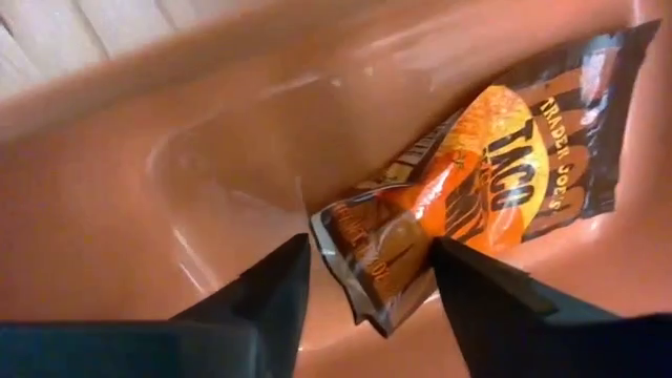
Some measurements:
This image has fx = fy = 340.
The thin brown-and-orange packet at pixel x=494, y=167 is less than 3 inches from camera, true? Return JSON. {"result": false}
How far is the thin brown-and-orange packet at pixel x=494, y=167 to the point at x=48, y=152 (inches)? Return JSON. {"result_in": 5.1}
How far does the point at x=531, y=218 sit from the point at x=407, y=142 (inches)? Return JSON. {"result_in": 2.3}
